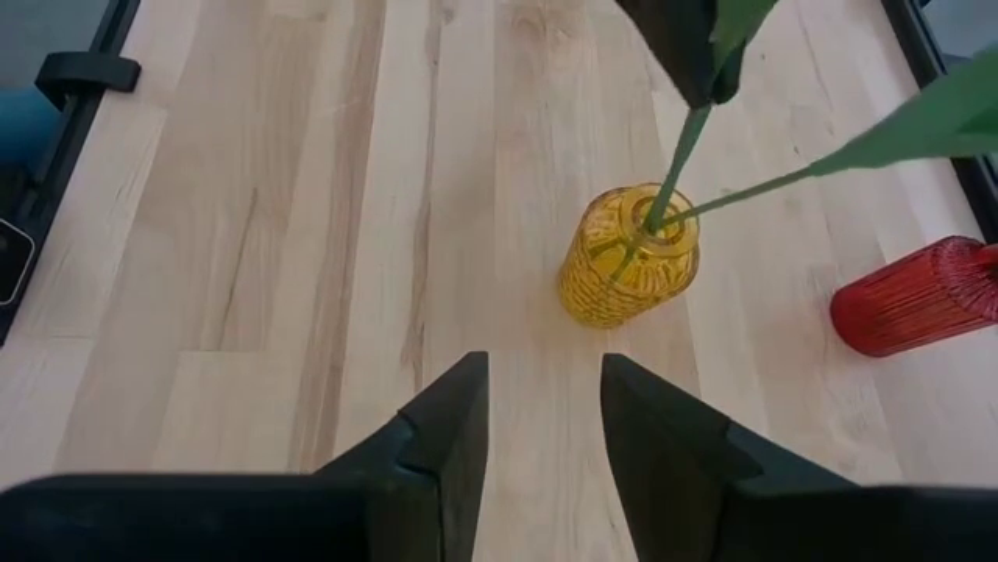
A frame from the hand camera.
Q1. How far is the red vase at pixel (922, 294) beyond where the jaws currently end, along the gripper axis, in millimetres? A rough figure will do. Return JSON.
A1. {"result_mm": 200}

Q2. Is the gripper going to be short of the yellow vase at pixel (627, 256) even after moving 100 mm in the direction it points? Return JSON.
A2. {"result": true}

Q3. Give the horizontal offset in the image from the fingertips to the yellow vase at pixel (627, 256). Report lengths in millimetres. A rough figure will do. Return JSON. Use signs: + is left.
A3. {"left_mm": -55}

